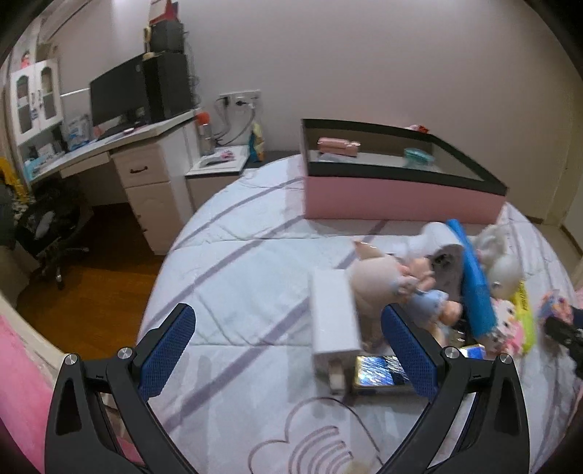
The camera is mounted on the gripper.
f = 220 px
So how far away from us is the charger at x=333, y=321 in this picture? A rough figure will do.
10 centimeters.
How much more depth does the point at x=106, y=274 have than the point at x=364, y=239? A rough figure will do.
87 centimeters.
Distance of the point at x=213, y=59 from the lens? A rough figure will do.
91 centimeters.
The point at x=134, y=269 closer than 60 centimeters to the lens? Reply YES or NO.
NO.
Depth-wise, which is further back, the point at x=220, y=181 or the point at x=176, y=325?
The point at x=220, y=181.
